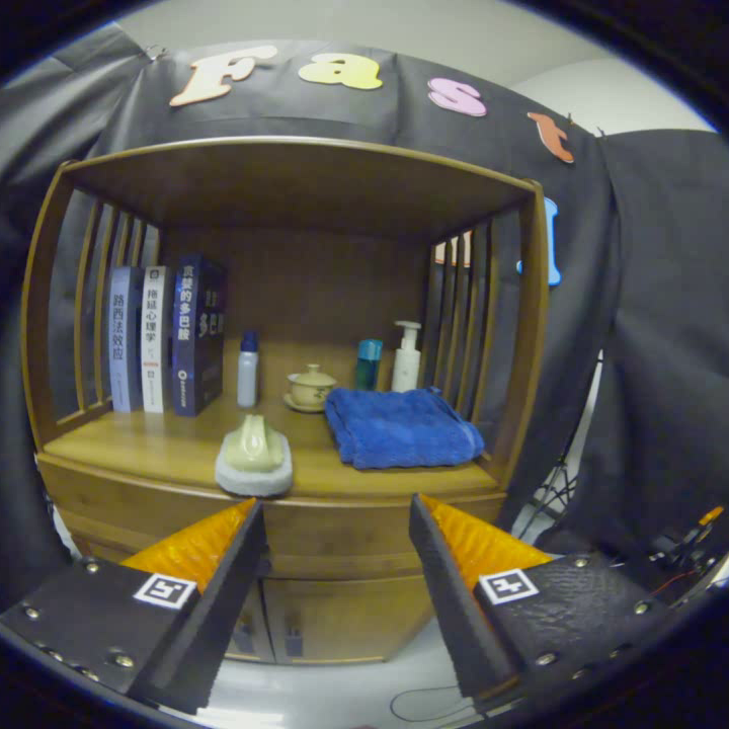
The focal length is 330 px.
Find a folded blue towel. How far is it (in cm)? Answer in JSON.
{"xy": [399, 427], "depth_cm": 35.3}
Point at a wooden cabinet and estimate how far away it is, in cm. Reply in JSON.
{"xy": [294, 305], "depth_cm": 60.0}
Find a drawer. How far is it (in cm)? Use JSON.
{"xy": [333, 525], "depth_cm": 28.6}
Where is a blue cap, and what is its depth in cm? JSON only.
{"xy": [250, 343], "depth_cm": 52.1}
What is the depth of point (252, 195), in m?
0.384
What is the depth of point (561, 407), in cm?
79.8
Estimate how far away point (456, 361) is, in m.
0.468
